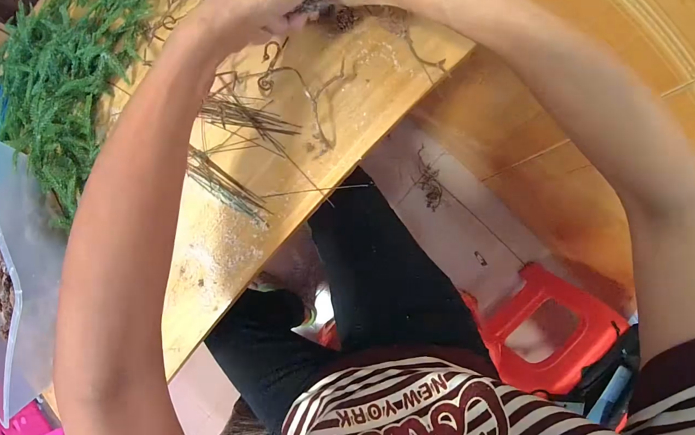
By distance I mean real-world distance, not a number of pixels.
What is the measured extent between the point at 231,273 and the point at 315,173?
124 millimetres

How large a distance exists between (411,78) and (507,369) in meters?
0.57

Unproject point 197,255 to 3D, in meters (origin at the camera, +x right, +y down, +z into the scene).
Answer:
(-0.151, 0.037, 0.311)

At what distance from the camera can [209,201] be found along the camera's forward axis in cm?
31.1

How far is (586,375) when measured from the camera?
474 millimetres

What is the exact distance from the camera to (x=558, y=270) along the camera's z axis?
0.87 metres

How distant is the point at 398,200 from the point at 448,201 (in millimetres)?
158

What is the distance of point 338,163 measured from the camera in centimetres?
30.1

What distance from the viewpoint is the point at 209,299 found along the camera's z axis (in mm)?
310

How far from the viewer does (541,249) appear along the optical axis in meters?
0.92

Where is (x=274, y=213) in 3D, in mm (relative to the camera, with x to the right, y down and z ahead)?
(-67, -4, 304)

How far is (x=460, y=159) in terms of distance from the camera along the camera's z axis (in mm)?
970

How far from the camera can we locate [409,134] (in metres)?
1.01

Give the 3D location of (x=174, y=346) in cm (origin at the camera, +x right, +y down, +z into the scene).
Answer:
(-19.3, 13.8, 31.3)

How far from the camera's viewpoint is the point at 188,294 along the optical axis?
1.023 feet
